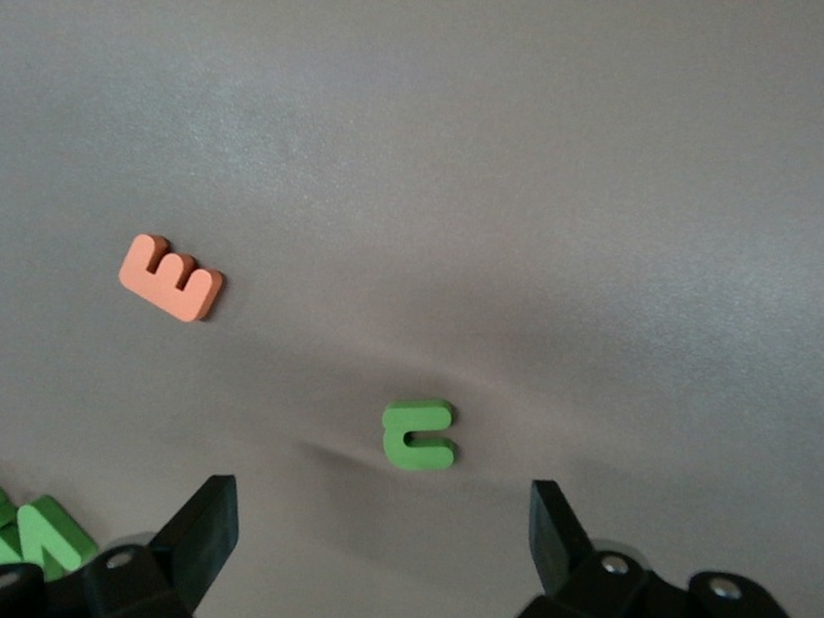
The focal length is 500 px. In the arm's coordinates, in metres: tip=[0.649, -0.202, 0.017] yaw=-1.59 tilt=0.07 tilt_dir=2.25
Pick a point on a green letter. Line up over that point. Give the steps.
Green letter: pixel (397, 439)
Where the gripper would land: (391, 473)
Error right in the image ≈ 0.003 m
Error up in the image ≈ 0.016 m
Image right, in the arm's axes = (cos(yaw), sin(yaw)) = (cos(-1.59), sin(-1.59)) = (-0.019, -1.000)
Image up, in the arm's axes = (-sin(yaw), cos(yaw)) = (1.000, -0.019)
Move = error right · image right + error up · image up = 0.003 · (-0.019, -1.000) + 0.016 · (1.000, -0.019) = (0.016, -0.003) m
Target = tip + move = (0.649, -0.202) + (0.016, -0.003) = (0.665, -0.205) m
Length of the move = √(0.016² + (-0.003)²) = 0.016 m
Lined up before the move (within 0.02 m)? 0.016 < 0.02, so yes
